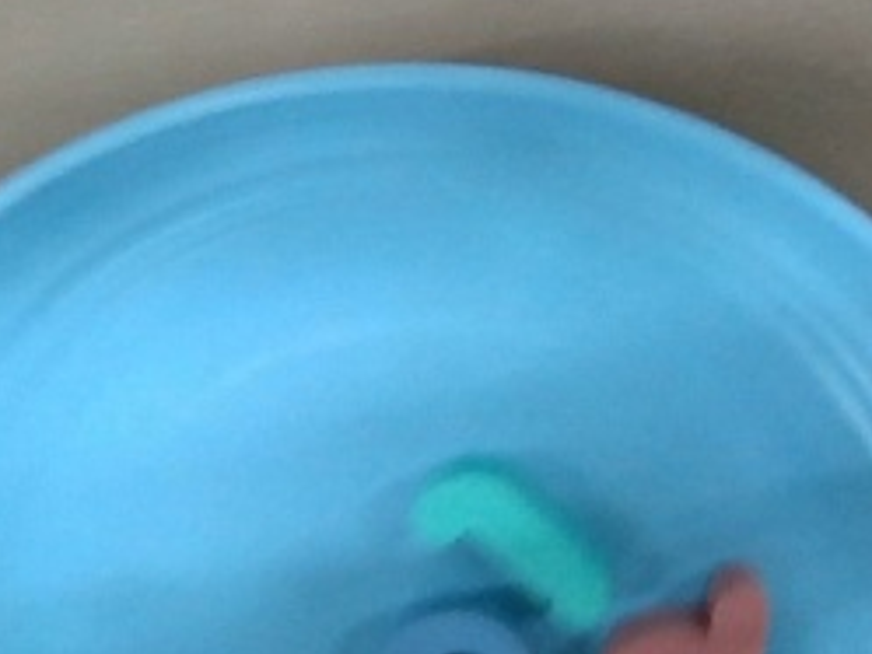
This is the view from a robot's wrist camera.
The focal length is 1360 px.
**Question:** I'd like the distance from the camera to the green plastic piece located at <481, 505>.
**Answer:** 19.5 centimetres

